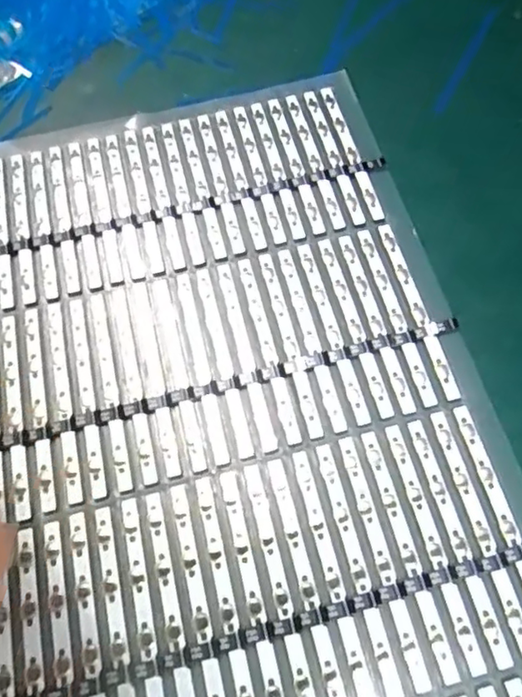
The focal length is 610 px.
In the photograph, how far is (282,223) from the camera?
0.196m

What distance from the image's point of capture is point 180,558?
0.156m

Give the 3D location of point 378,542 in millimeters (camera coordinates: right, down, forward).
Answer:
(30, 48, 156)

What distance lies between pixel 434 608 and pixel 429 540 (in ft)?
0.050

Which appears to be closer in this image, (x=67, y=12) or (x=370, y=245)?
(x=370, y=245)

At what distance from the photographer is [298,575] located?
154 millimetres

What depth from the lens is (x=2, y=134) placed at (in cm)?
21.8

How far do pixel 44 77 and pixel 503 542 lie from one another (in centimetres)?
21.8

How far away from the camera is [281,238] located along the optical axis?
7.64 inches

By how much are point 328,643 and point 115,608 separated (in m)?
0.052

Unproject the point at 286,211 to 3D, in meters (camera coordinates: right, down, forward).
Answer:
(0.008, -0.045, 0.198)

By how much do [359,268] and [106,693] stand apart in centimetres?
12.8

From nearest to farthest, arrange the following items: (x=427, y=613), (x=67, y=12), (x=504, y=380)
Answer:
(x=427, y=613)
(x=504, y=380)
(x=67, y=12)

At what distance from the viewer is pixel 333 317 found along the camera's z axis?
0.591 feet

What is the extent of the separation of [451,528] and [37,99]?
7.85 inches

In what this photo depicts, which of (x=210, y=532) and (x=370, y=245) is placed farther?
(x=370, y=245)

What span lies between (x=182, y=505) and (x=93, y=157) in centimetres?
12.3

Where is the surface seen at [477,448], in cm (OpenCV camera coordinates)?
(5.8, 2.6, 16.2)

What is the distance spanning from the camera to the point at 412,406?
169 millimetres

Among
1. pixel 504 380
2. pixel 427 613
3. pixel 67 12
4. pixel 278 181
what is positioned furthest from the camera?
pixel 67 12

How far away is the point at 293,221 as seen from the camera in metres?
0.196

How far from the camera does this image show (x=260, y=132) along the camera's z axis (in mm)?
211

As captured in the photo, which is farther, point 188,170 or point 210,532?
point 188,170
